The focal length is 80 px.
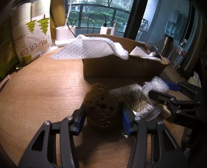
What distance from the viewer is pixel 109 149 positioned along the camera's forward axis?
9.0 cm

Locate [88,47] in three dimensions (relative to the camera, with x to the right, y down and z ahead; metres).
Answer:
(-0.018, -0.045, 0.091)

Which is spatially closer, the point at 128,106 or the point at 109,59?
the point at 128,106

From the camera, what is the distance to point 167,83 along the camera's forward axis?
0.14m

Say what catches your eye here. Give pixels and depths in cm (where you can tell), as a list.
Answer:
- steel flask (166, 43)
- paper cup bag (32, 38)
- brown fuzzy pom-pom (102, 107): 10.1 cm

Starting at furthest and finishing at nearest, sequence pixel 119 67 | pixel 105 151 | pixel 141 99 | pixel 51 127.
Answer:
pixel 119 67 > pixel 141 99 > pixel 105 151 > pixel 51 127

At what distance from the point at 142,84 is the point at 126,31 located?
0.47 meters

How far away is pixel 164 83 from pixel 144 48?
0.649 ft

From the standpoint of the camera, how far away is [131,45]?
0.26 m

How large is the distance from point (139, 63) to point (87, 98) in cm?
13.4

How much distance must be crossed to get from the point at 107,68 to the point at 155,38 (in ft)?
7.67

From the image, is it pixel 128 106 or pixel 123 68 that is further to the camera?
pixel 123 68

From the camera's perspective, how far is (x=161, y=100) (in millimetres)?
98

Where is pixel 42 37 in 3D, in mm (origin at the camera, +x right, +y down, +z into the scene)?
(-194, -147, 165)

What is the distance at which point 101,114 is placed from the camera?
9.6 cm

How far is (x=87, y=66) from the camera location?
0.491ft

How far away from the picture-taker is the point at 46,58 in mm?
202

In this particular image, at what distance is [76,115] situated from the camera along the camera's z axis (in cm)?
8.3
